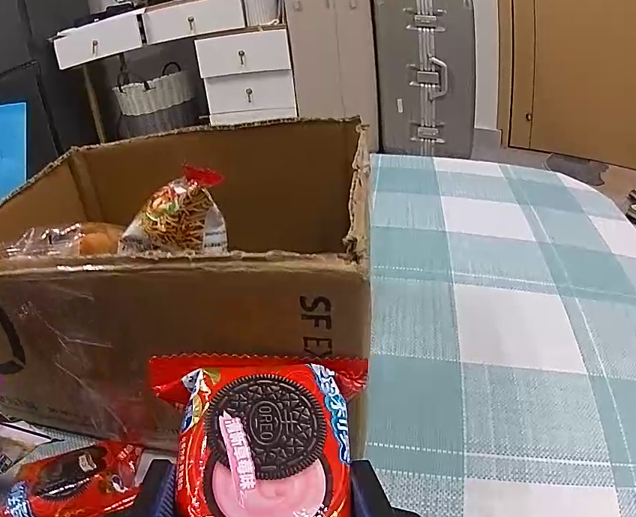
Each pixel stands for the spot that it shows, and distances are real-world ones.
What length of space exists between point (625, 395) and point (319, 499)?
231 mm

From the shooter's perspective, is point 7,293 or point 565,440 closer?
point 7,293

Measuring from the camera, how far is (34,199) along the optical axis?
0.263 meters

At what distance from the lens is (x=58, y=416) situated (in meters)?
0.205

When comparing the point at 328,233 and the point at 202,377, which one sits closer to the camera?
the point at 202,377

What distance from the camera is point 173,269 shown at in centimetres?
14.2

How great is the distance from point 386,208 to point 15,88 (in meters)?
2.304

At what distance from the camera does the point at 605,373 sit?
24.3cm

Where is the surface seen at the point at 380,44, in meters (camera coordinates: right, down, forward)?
(0.267, -0.868, 1.704)

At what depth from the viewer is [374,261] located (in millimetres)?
358

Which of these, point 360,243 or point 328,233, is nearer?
point 360,243

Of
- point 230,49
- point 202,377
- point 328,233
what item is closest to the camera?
point 202,377

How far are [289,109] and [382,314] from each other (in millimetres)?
1806

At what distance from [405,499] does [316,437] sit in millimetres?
105

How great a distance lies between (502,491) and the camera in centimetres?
18.1

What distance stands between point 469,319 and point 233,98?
1.887 metres

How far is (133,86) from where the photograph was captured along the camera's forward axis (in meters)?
1.916

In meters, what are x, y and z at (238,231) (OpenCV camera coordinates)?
(-0.055, -0.020, 0.324)

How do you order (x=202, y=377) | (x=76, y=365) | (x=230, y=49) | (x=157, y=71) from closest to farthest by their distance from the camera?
(x=202, y=377)
(x=76, y=365)
(x=230, y=49)
(x=157, y=71)

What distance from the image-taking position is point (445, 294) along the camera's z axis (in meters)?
0.318

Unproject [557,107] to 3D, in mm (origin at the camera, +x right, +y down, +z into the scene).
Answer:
(1301, -879, 2183)

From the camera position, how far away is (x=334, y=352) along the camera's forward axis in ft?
0.492

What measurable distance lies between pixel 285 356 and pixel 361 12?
184.7cm
